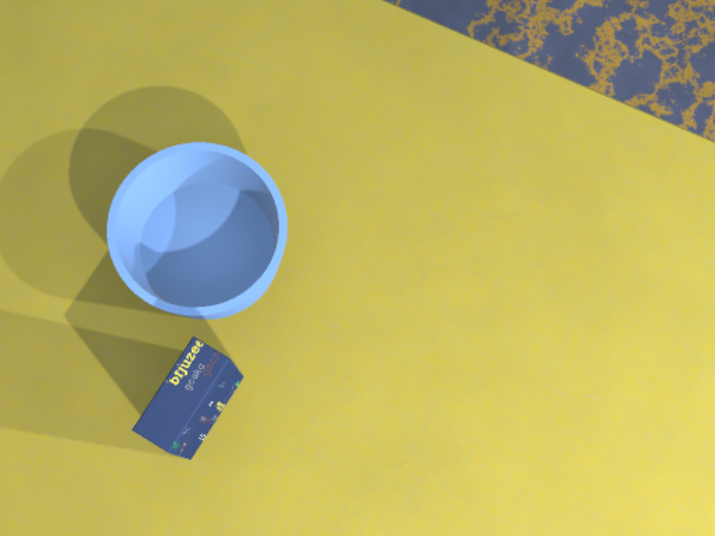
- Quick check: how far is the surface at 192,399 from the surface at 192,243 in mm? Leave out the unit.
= 118
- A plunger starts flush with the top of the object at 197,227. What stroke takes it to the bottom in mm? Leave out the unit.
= 37
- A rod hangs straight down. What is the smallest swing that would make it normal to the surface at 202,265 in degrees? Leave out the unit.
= 0
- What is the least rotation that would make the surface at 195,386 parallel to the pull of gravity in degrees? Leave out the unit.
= 90
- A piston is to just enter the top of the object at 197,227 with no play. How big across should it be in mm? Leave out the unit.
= 88
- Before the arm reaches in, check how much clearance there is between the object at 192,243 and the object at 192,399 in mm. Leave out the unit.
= 16
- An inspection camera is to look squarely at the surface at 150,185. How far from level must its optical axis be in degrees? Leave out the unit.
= 8
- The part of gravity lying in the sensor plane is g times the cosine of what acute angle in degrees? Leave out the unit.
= 76
